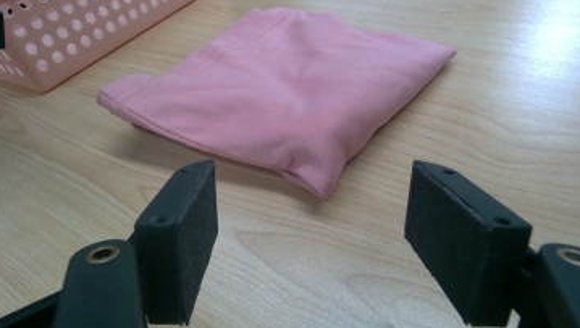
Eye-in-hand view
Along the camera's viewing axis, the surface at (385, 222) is 16.5 centimeters out.
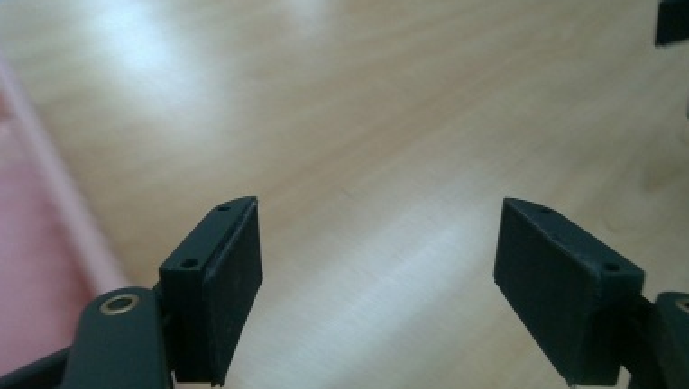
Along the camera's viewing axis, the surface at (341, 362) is 16.0 centimeters out.
